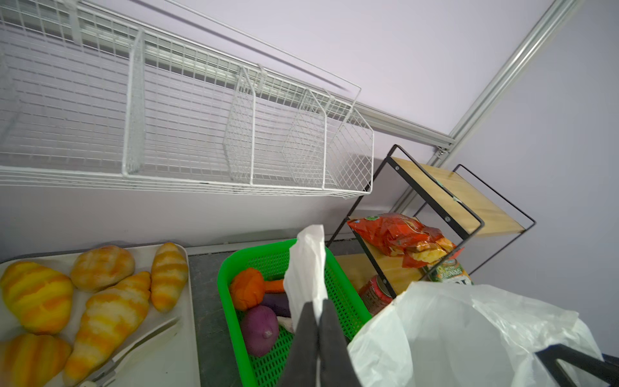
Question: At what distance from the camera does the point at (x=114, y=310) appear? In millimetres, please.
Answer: 327 millimetres or so.

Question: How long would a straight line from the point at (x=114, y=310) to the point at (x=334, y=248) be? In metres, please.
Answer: Looks like 0.528 metres.

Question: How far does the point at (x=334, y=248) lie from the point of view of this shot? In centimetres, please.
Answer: Depth: 70.5 centimetres.

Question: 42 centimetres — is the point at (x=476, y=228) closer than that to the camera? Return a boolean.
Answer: True

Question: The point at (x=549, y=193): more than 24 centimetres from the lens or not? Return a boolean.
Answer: True

